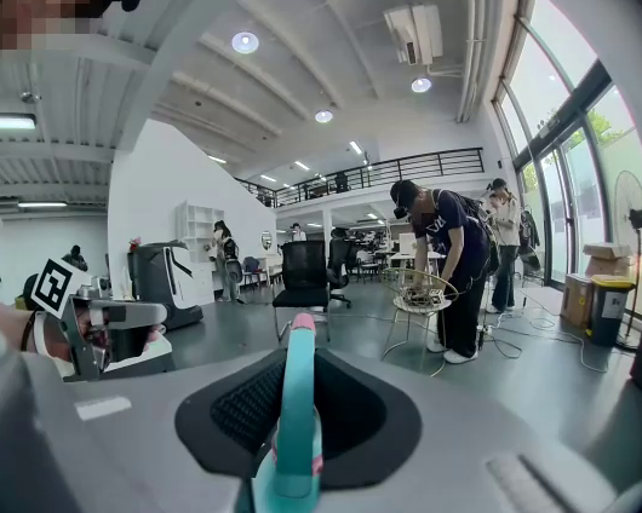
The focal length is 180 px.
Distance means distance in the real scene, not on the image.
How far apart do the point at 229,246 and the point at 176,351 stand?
1965 mm

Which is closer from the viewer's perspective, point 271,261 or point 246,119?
point 271,261

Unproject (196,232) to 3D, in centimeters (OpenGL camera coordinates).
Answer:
(-242.6, 47.9, -311.5)

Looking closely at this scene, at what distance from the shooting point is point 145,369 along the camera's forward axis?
51.0 cm

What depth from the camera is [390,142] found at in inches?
202.88

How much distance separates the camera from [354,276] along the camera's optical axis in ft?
16.719

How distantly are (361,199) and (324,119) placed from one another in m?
2.631

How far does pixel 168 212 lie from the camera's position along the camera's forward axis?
8.744 feet

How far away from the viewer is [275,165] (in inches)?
280.23

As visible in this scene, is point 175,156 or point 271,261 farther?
point 271,261

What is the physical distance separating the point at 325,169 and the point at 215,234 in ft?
22.475

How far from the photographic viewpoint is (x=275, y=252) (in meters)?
5.220

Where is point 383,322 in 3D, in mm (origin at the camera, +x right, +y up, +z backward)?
(718, -746, -1981)

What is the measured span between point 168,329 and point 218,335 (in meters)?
0.671

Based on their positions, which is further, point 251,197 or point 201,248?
point 251,197

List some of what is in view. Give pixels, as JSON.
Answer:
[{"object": "person", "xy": [451, 263]}, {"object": "spray bottle", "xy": [296, 430]}]

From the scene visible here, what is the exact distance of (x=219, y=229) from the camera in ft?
10.082

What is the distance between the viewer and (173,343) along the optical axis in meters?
1.406
